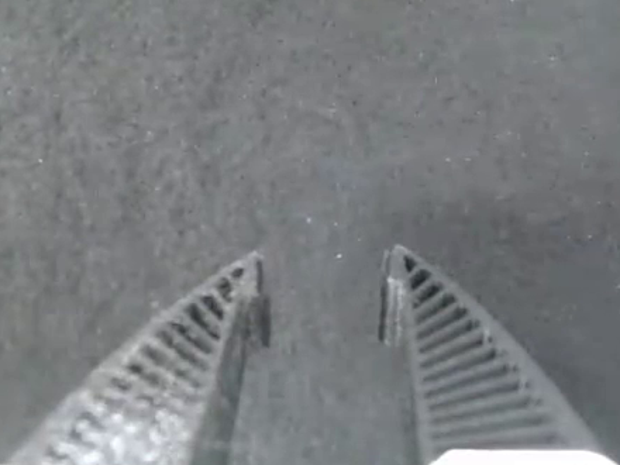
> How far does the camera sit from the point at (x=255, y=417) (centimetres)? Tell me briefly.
Seen from the camera, the point at (x=255, y=417) lies at a depth of 16 cm.
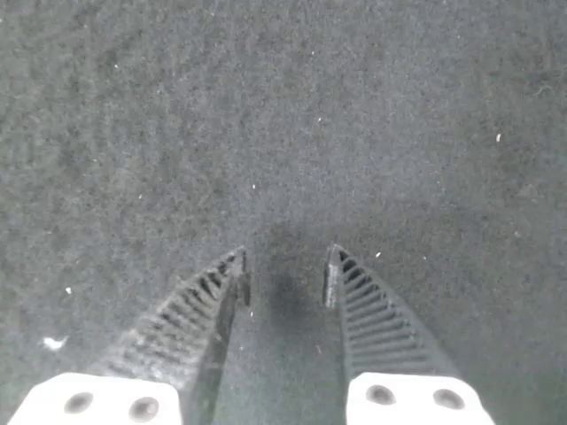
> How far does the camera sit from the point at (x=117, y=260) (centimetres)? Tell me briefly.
Seen from the camera, the point at (x=117, y=260) lies at a depth of 13 cm.
